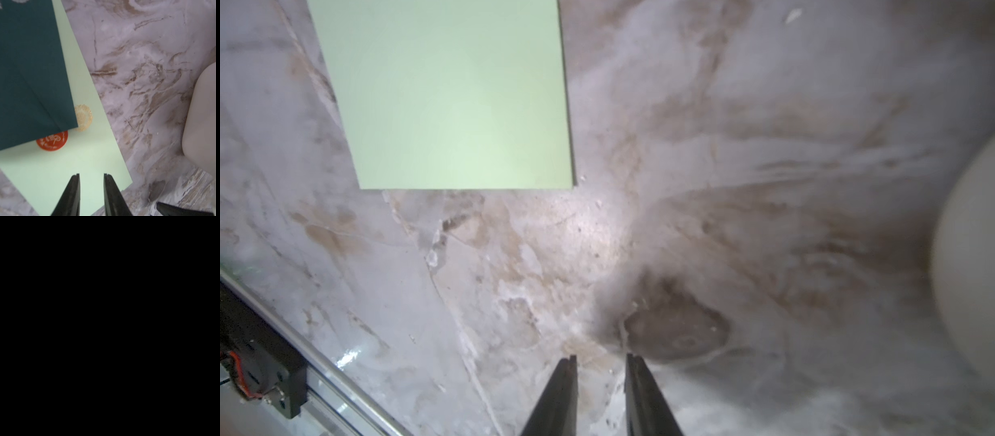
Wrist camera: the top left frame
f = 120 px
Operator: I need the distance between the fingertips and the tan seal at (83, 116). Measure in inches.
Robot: about 2.2 inches
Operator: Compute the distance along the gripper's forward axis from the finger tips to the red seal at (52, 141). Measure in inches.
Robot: about 1.3 inches
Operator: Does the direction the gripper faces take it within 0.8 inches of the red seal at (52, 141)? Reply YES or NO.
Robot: NO
